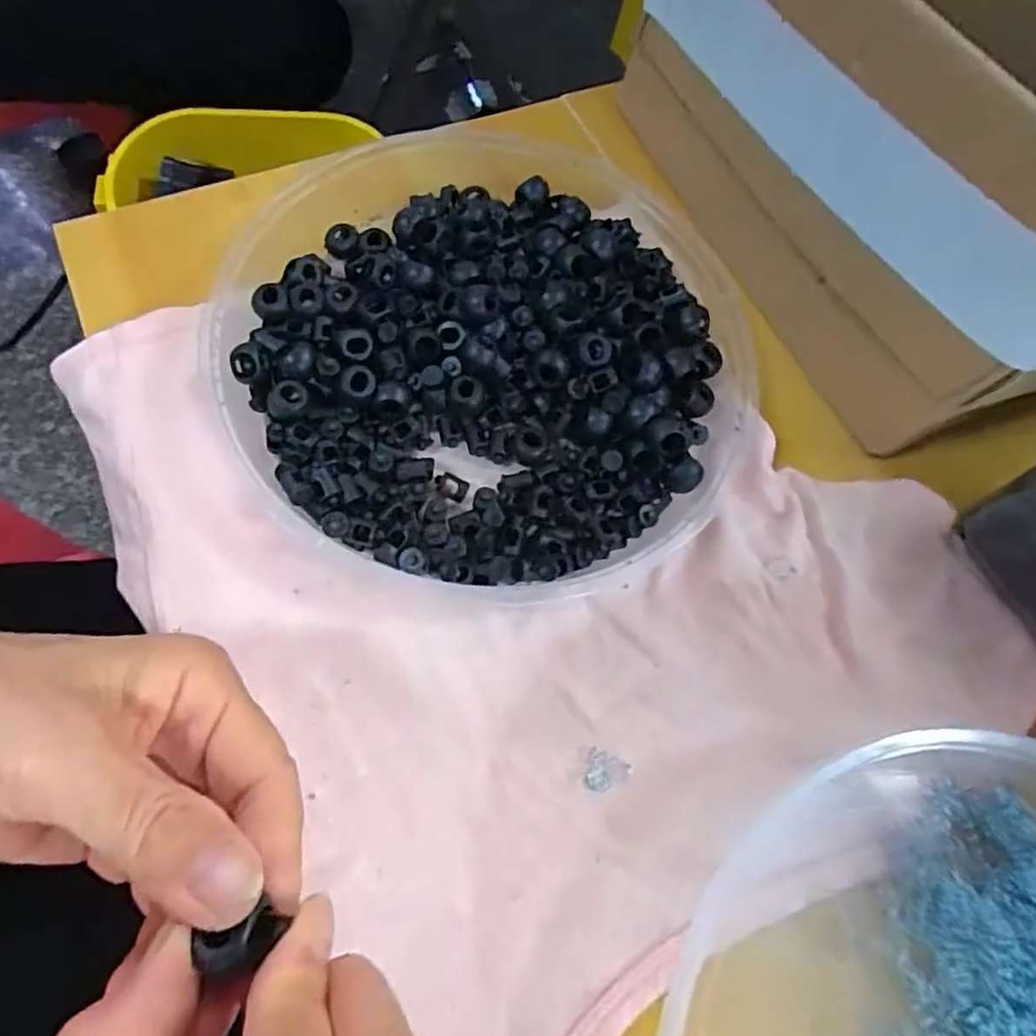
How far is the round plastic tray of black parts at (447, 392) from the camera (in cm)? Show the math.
Edges: (209, 372), (757, 372)
Actual span ≈ 25.3 cm
Span in the image = 757 - 209 = 548 px
Focal length ≈ 670 px
Distance = focal length · actual span / span in the image = 670 · 25.3 / 548 = 30.9 cm
